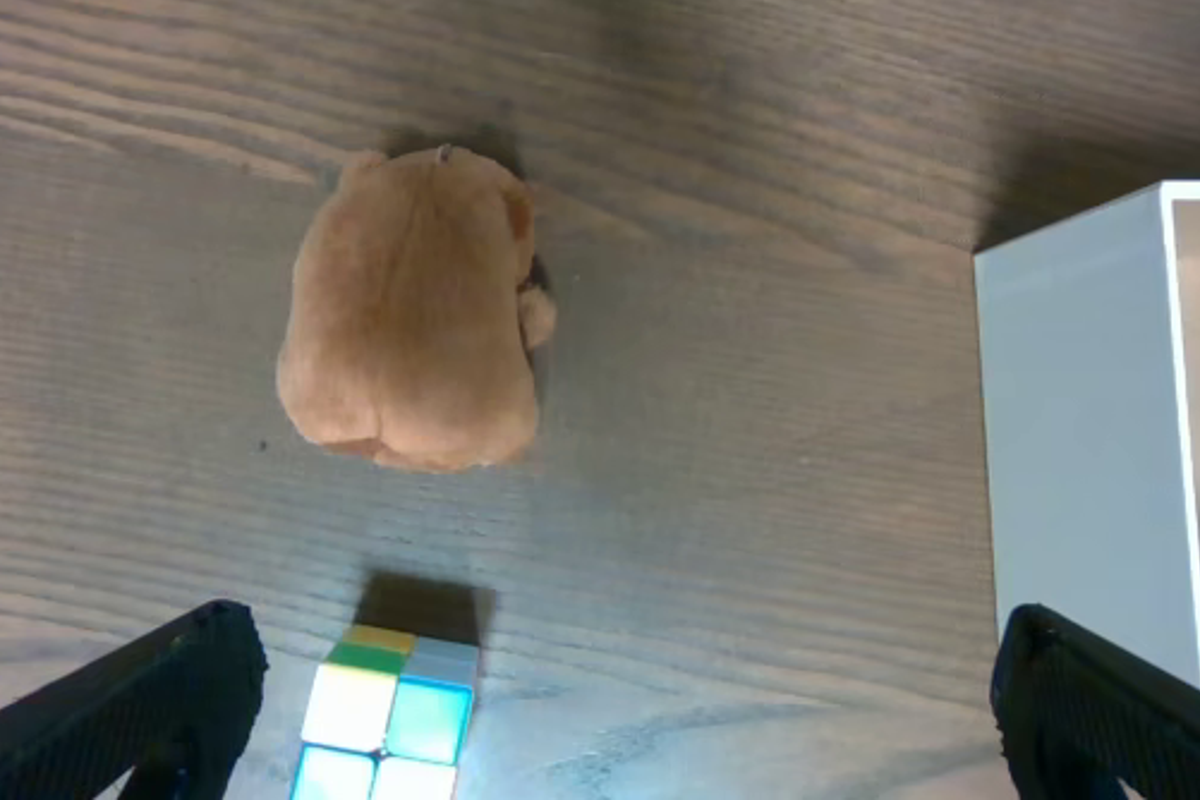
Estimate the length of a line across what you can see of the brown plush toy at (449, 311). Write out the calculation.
True span ~ 9.3 cm
Endpoints: (294, 284), (551, 329)
Span in pixels = sqrt((551 - 294)**2 + (329 - 284)**2) = 261 px
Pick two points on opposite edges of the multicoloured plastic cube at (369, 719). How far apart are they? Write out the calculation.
True span ~ 5.1 cm
Endpoints: (306, 708), (462, 736)
Span in pixels = sqrt((462 - 306)**2 + (736 - 708)**2) = 158 px
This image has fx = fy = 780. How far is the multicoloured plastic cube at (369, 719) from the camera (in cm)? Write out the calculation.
Depth = focal length * true span / span in pixels = 780 * 5.1 / 158 = 25.2 cm
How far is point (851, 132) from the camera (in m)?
0.337
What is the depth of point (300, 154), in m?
0.307
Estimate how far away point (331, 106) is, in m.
0.310
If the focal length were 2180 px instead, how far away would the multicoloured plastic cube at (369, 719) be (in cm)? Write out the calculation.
Depth = focal length * true span / span in pixels = 2180 * 5.1 / 158 = 70.4 cm
